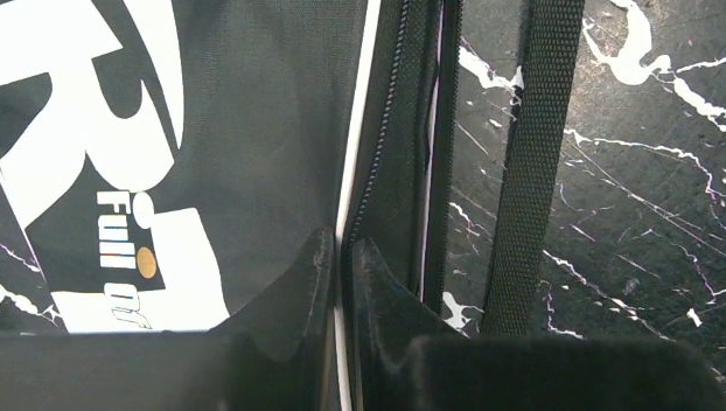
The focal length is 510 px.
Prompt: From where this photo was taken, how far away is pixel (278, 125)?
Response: ~19.9cm

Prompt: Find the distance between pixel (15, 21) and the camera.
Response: ~19.4cm

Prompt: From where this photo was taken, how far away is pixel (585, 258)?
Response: ~20.4cm

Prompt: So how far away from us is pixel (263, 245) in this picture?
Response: ~21.8cm

